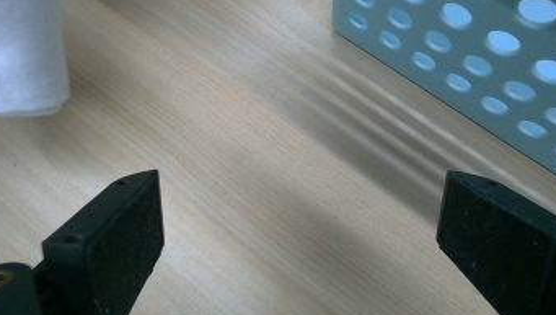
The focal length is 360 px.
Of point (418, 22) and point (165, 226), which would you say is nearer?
point (418, 22)

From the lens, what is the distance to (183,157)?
0.160 metres

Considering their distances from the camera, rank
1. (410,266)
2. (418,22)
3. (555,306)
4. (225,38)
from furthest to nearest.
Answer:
(225,38) → (410,266) → (418,22) → (555,306)

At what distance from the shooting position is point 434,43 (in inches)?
4.80

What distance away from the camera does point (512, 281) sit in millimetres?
73

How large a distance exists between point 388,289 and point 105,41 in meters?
0.174

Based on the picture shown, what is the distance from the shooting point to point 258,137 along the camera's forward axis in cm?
15.9

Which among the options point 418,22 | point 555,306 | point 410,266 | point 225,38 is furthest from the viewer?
point 225,38

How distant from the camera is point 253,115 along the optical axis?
0.528 feet

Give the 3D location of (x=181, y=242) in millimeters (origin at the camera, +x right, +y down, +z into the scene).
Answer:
(-42, 37, 153)

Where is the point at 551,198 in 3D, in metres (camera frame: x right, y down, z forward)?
(0.111, 0.017, 0.145)

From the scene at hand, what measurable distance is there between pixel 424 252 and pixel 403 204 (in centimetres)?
2.1

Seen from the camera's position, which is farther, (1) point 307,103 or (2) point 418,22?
(1) point 307,103

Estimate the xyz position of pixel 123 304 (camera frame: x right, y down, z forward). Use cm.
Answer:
(-3.2, 3.1, 7.2)

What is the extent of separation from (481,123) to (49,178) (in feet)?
0.633

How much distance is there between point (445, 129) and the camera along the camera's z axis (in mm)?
153

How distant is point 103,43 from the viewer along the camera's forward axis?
0.174 metres

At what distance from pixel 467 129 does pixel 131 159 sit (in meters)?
0.149

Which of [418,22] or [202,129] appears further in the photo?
[202,129]

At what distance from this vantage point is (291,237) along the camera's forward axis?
15.0 cm

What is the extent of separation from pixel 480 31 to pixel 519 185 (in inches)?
2.99

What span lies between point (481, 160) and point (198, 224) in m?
0.124

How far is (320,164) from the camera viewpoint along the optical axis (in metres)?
0.154
